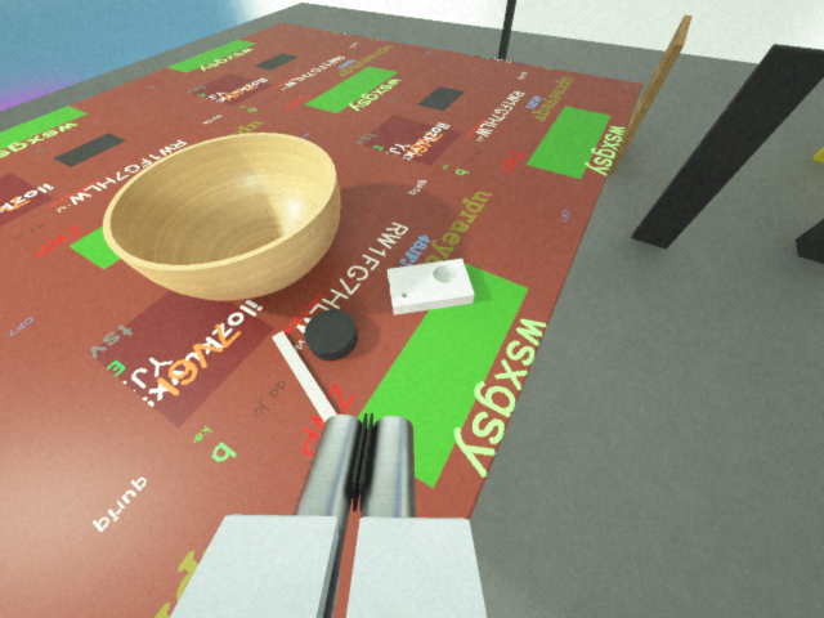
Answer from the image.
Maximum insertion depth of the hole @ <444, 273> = 12 mm
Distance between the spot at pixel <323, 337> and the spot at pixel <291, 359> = 32 mm
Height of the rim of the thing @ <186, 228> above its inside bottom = 81 mm
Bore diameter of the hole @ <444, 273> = 22 mm
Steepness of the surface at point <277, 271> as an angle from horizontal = 81°
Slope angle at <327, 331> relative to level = 0°
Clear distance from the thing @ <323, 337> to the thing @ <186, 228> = 33 mm
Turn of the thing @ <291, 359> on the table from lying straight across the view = 51°
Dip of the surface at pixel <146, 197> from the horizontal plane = 86°
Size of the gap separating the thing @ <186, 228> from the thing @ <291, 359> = 34 mm
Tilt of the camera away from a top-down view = 34°
